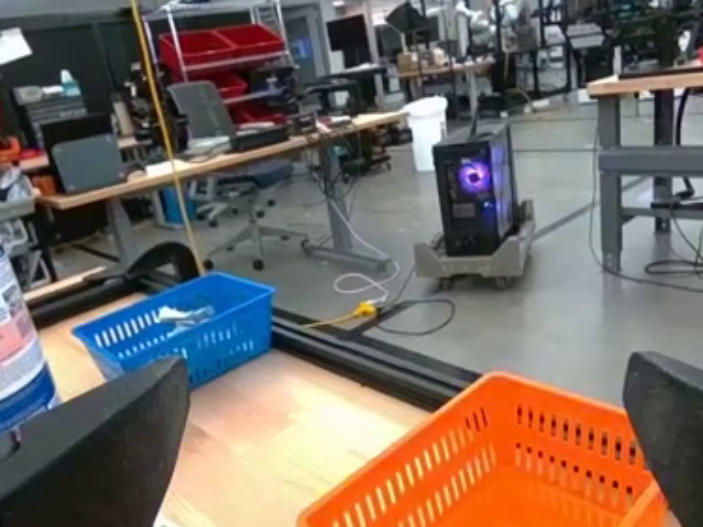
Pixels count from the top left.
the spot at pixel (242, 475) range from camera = 388 millimetres
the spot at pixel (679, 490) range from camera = 91 millimetres
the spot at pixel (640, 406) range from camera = 102 millimetres
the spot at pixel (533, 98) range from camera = 4563 millimetres
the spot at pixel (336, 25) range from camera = 4301 millimetres
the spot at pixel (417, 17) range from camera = 4295 millimetres
